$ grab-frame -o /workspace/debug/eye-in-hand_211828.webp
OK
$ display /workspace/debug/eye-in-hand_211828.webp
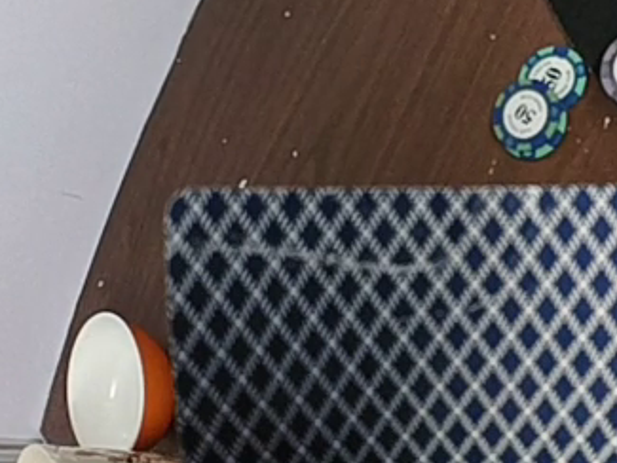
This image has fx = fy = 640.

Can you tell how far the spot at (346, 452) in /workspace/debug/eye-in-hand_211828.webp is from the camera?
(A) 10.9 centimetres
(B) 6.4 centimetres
B
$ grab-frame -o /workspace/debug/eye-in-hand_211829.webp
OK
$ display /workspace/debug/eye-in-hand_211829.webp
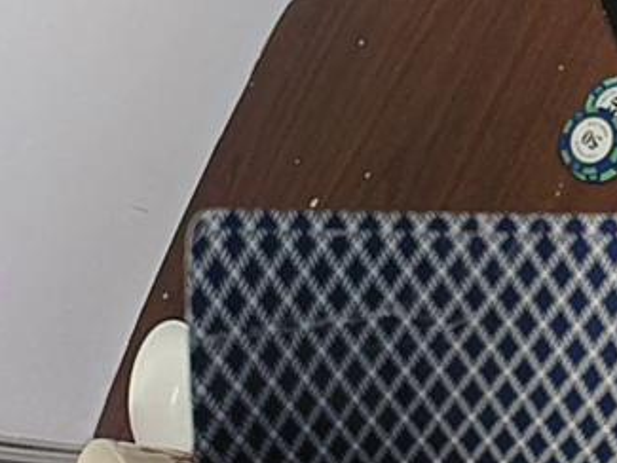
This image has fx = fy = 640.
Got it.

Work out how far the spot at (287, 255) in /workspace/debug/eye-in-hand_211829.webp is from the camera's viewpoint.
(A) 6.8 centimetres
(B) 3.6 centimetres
A
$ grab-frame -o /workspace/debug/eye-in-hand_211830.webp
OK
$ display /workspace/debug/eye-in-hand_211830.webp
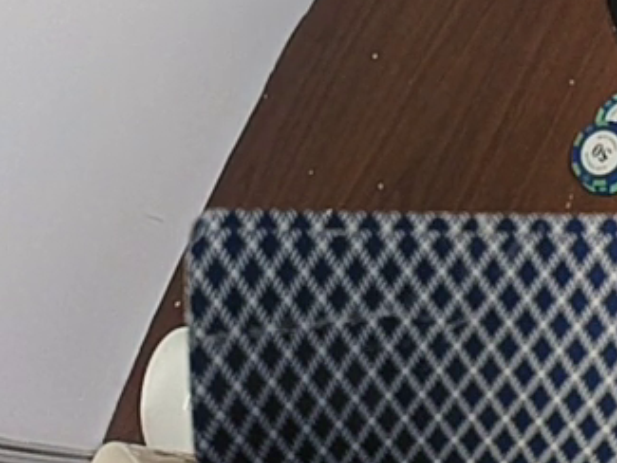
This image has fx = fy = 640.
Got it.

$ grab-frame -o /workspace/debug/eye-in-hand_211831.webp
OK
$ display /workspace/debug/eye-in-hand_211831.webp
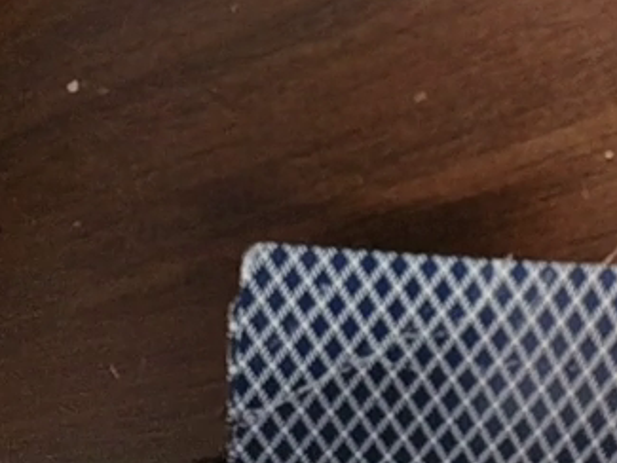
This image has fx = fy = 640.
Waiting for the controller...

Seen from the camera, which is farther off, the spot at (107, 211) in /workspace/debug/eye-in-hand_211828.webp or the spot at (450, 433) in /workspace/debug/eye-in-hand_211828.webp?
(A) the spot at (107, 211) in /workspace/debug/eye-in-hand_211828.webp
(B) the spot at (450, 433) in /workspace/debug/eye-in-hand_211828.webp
A
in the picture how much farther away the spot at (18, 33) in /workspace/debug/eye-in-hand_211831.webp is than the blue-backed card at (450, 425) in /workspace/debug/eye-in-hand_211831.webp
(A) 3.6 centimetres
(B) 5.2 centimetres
B
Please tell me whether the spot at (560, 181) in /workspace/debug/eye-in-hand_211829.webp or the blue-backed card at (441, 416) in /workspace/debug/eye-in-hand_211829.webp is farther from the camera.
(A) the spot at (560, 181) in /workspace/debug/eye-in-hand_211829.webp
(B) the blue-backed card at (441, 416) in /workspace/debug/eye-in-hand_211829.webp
A
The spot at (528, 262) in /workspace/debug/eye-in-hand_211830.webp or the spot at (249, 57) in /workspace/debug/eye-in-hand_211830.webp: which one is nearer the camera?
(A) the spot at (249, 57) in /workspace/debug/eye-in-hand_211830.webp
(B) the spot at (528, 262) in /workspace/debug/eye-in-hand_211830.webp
B
